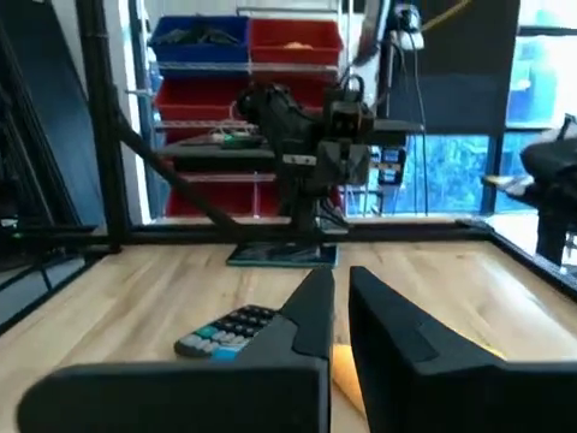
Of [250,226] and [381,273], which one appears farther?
[250,226]

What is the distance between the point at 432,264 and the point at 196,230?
45.9 cm

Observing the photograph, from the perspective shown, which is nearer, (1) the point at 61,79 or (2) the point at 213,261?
(2) the point at 213,261

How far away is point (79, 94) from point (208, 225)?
2713 mm

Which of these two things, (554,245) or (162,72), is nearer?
(554,245)

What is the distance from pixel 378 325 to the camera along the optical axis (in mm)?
70

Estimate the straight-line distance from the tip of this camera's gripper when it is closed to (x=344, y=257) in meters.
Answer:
0.58

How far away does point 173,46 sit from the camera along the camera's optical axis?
2.14 metres

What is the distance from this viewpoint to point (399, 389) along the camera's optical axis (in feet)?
0.19

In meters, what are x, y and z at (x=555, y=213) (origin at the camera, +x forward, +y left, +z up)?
(1.107, -0.797, 0.009)

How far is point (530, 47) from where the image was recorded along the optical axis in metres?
3.16

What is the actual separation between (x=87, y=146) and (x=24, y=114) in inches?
22.17

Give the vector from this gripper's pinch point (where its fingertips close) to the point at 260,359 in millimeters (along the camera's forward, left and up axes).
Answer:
(-48, 21, -3)

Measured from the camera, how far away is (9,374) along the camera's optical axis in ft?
1.31

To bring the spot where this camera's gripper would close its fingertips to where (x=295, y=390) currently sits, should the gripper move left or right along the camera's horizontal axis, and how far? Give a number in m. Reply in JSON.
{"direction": "left", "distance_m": 0.017}

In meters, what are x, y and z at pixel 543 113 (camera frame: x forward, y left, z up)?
(3.349, -2.300, 0.925)

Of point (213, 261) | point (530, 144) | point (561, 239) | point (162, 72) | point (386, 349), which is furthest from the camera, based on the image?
point (162, 72)

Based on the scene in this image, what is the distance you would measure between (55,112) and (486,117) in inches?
132.23

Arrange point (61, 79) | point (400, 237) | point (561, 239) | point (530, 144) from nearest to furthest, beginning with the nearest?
point (400, 237) → point (561, 239) → point (530, 144) → point (61, 79)

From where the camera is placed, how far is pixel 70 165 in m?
2.79

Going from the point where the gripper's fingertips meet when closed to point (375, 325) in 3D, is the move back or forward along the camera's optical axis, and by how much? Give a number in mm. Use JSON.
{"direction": "back", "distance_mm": 38}

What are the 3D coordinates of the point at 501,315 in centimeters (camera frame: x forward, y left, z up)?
(47.7, -27.1, -12.6)

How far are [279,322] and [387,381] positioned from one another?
0.02 meters

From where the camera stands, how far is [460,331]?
0.45 metres

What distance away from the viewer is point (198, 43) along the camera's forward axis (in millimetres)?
2097

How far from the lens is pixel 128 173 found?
2.434 feet

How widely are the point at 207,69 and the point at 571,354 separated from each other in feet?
6.90
